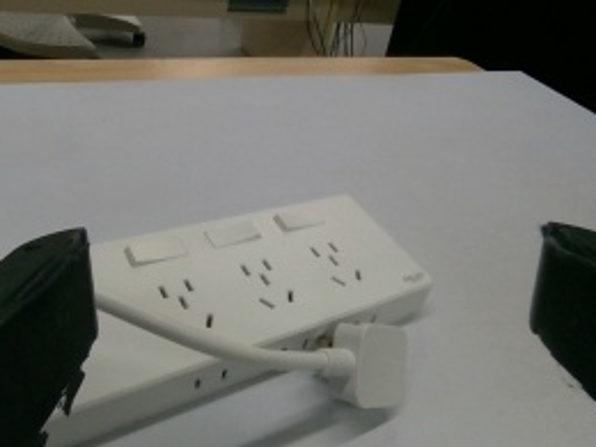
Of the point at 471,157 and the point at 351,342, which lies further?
the point at 471,157

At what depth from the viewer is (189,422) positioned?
0.212 metres

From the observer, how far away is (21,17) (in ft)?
5.716

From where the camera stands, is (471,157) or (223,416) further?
(471,157)

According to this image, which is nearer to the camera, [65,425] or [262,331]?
[65,425]

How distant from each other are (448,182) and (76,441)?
1.105 ft

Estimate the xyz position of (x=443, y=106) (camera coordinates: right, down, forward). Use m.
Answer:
(0.158, -0.128, 0.556)

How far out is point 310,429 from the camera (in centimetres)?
22.3

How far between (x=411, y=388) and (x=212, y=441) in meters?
0.103

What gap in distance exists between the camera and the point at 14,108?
36.6 cm

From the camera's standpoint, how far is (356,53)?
1.880 meters

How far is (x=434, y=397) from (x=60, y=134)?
0.996ft

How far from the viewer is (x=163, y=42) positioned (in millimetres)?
2138

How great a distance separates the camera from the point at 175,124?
15.70 inches

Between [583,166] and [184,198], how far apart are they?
40.4 centimetres

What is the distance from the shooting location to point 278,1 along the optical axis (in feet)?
5.296

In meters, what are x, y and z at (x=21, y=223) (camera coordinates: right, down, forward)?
(-0.161, 0.000, 0.277)
